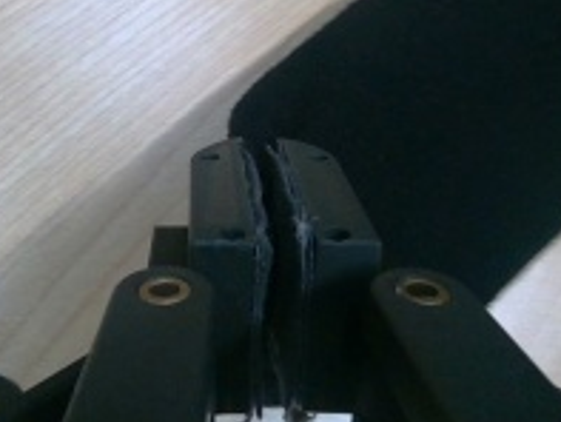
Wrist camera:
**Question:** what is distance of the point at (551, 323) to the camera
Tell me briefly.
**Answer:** Somewhere near 16.0 centimeters.

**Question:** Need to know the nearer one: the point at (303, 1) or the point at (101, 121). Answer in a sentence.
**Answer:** The closer one is the point at (101, 121).

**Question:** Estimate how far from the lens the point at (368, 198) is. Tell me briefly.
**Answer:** 15.1 centimeters from the camera.

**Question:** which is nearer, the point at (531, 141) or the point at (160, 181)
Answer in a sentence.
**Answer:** The nearer one is the point at (160, 181).

